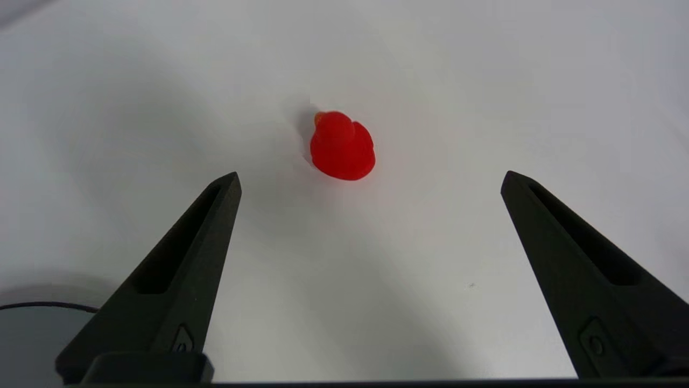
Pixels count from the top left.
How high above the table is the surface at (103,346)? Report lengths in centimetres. About 18.7 cm
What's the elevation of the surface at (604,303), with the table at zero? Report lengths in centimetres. About 18.5 cm
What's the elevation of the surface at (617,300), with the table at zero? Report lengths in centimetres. About 18.9 cm
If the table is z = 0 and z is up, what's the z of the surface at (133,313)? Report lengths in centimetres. About 18.2 cm
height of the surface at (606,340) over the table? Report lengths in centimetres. About 18.4 cm
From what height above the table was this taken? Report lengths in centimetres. About 25.8 cm
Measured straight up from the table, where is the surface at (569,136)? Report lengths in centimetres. About 0.0 cm
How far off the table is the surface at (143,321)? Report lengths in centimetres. About 18.4 cm
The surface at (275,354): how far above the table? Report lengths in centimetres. About 0.0 cm
